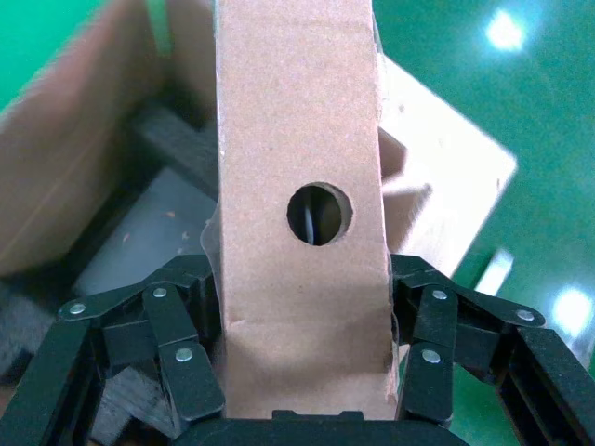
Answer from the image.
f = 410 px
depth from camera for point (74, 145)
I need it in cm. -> ~39.7 cm.
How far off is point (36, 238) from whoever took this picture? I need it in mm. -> ~455 mm.
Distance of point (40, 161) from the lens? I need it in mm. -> ~372 mm.
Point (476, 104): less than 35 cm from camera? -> No.
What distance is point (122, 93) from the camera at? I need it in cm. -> ~40.7 cm.
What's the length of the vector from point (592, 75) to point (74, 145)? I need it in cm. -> ~76.8 cm.
